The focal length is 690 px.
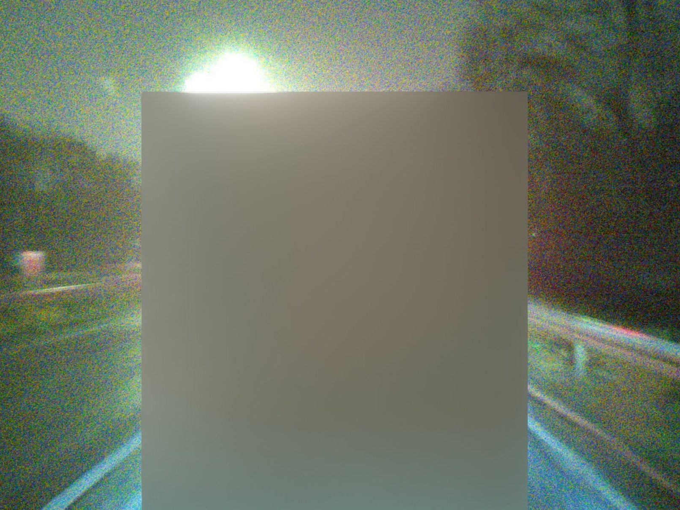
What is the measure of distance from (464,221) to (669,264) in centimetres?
895

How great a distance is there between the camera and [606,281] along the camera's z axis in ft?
50.6

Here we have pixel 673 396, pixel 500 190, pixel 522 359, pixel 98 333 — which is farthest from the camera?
pixel 500 190

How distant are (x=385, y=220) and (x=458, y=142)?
4050 millimetres

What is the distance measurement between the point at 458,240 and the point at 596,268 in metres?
5.09

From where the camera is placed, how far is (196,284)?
96.4 feet

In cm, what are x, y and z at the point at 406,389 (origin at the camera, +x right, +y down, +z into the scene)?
(76, 146, 785)

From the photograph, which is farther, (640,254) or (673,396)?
(640,254)

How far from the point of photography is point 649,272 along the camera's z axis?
1264cm

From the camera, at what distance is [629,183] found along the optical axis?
20.7 metres

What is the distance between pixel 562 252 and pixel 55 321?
525 inches

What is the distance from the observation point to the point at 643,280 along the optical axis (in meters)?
12.7

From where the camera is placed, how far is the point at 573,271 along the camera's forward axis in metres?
18.4

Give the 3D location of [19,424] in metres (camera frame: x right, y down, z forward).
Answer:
(-2.88, 1.45, 6.16)

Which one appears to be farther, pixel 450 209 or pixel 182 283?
pixel 182 283

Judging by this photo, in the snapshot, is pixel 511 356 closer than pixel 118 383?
No

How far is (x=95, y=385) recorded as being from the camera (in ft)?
26.2

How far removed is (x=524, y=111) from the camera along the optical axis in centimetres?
2208

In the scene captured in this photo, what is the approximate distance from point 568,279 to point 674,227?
4753mm

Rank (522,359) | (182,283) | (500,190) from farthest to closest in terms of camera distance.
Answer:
(182,283)
(500,190)
(522,359)

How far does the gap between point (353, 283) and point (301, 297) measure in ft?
2.55

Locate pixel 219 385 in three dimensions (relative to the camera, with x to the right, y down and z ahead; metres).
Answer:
(-1.42, 1.47, 8.11)

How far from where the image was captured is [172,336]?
12519mm
